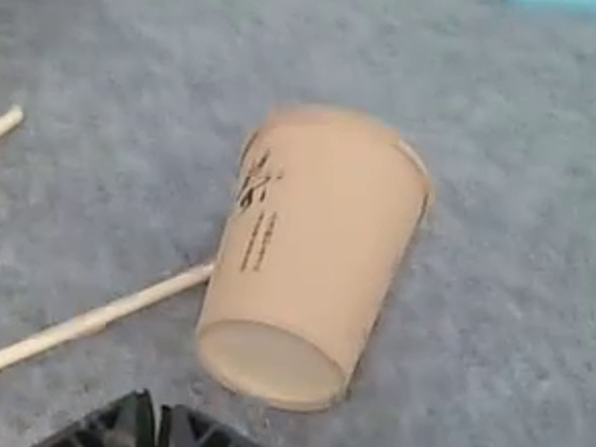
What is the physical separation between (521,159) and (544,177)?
0.014 m

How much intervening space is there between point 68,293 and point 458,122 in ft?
0.763

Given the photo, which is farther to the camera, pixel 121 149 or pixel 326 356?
pixel 121 149

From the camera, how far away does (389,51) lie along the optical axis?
0.498 m

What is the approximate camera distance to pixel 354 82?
470mm

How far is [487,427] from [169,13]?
253mm

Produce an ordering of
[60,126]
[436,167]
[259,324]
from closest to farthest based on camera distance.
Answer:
[259,324], [60,126], [436,167]

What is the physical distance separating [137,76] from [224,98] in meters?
0.042

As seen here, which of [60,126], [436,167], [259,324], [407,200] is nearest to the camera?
[259,324]

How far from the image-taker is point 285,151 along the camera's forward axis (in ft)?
1.081

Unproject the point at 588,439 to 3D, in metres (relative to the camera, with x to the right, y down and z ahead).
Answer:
(0.112, 0.084, 0.363)

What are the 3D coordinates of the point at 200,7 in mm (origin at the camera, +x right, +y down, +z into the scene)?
(-50, -112, 472)

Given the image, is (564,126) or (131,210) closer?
(131,210)

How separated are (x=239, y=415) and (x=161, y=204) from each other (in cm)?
9.9

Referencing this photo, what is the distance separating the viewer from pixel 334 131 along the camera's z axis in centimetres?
32.9

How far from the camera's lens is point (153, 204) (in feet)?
1.219

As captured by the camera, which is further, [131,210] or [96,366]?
[131,210]

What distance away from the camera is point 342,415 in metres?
0.335

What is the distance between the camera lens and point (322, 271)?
0.992 feet

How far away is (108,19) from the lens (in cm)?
44.4

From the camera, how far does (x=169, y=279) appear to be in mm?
349

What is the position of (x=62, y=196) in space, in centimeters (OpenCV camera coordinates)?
(-9.4, -1.1, 35.8)

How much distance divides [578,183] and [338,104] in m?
0.126
